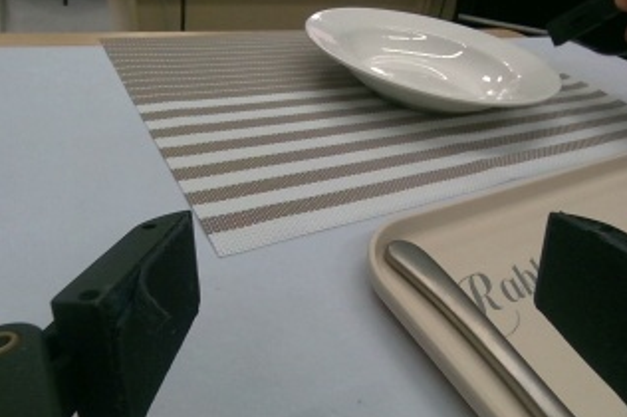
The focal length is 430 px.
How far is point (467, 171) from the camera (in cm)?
27.8
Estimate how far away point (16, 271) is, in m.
0.165
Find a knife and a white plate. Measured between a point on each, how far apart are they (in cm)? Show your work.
Knife: at (411, 263), depth ≈ 18.9 cm
White plate: at (433, 64), depth ≈ 41.3 cm
Gap in the image plane ≈ 18.5 cm
Depth gap = 41.3 − 18.9 = 22.4 cm
Distance = √(gap in the image plane² + depth gap²) = √(18.5² + 22.4²) = 29.1 cm
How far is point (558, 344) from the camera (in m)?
0.174
